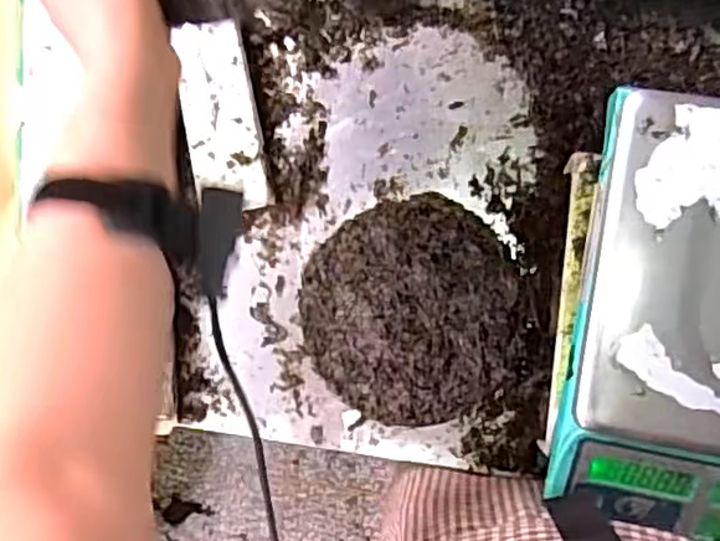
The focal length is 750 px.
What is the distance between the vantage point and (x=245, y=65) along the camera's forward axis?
721 mm

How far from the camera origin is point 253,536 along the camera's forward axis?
1.339 m

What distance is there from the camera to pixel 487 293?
2.183ft

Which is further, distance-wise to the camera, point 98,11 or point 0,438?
point 98,11

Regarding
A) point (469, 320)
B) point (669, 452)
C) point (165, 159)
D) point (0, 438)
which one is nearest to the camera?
point (0, 438)

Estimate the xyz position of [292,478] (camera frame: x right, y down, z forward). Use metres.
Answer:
(-0.121, 0.373, 1.336)

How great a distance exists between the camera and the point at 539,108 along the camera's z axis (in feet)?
2.295

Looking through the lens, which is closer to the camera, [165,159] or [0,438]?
[0,438]

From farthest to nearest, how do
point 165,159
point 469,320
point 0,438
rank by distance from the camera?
point 469,320 > point 165,159 > point 0,438

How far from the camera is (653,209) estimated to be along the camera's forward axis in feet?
1.626

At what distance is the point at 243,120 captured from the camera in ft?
2.352

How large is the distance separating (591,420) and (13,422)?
35.4cm

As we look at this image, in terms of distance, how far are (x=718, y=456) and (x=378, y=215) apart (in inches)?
13.39

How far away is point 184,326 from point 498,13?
16.96 inches

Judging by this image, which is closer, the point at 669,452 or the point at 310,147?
the point at 669,452

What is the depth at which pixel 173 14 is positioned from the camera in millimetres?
460

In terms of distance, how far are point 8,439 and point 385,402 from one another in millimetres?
401

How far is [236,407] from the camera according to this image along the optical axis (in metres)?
0.724

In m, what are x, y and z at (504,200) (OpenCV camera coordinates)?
(0.136, -0.066, 0.700)

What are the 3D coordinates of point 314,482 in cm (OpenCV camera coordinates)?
(-8.1, 38.0, 133.6)

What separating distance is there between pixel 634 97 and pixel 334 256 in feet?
0.980

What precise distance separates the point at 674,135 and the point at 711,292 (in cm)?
10.6

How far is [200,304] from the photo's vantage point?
2.413 feet
